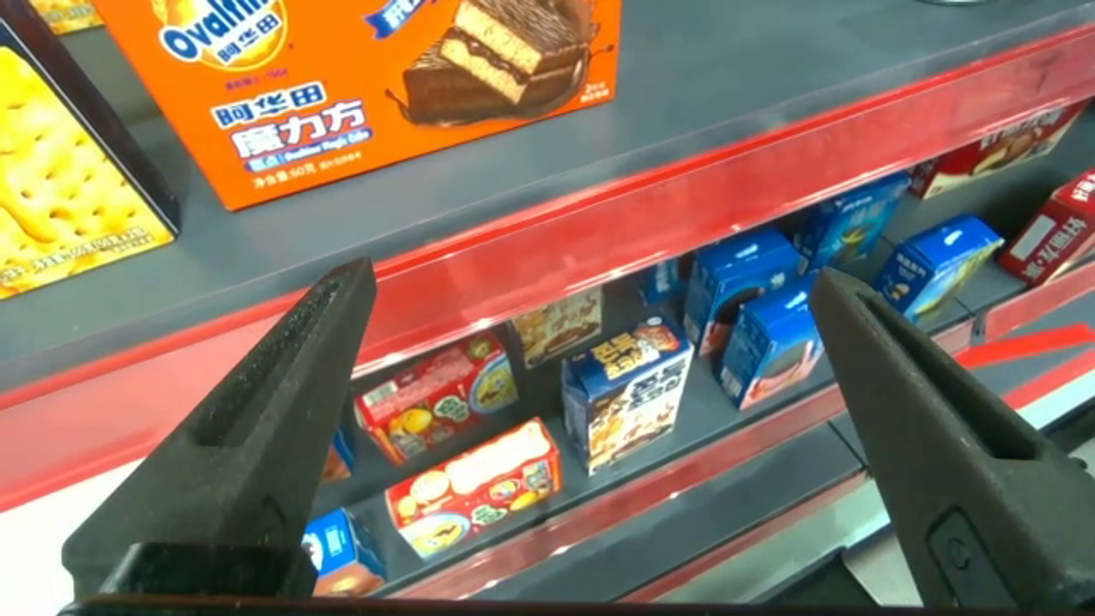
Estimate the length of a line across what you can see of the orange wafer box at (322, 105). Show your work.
True size ≈ 15.9 cm
Edges: (158, 105), (594, 105)
Size in the image = 594 − 158 = 436 px
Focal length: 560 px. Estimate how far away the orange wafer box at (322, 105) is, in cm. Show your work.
Distance from the camera = focal length × true size / size in the image = 560 × 15.9 / 436 = 20.4 cm
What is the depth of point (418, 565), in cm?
48.0
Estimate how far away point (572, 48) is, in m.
0.216
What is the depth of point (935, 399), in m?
0.088
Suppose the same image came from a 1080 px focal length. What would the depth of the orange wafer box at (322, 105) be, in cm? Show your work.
Distance from the camera = focal length × true size / size in the image = 1080 × 15.9 / 436 = 39.4 cm
